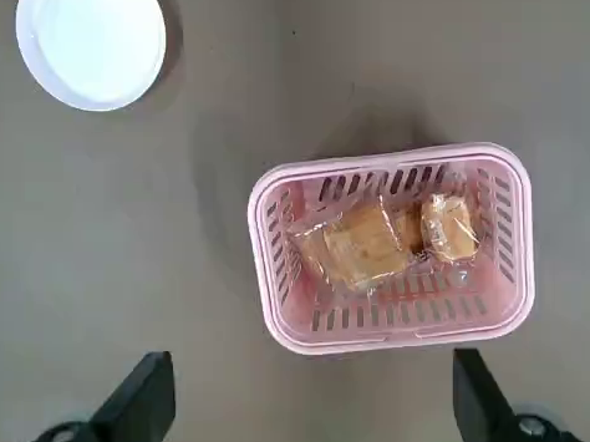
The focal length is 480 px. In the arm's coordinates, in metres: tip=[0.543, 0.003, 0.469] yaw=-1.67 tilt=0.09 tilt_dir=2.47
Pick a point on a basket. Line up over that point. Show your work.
Basket: pixel (390, 247)
Going straight down, the gripper lands at: (355, 158)
Gap right in the image: about 0.038 m
Gap up in the image: about -0.075 m
Image right, in the arm's axes = (cos(yaw), sin(yaw)) = (cos(-1.67), sin(-1.67)) = (-0.099, -0.995)
Image up, in the arm's axes = (-sin(yaw), cos(yaw)) = (0.995, -0.099)
Move = gap right * image right + gap up * image up = 0.038 * (-0.099, -0.995) + (-0.075) * (0.995, -0.099) = (-0.078, -0.030) m
New position = tip + move = (0.543, 0.003) + (-0.078, -0.030) = (0.465, -0.027) m
Length of the move = sqrt((-0.078)^2 + (-0.030)^2) = 0.084 m
Lined up before the move (within 0.02 m)? 0.084 >= 0.02, so no
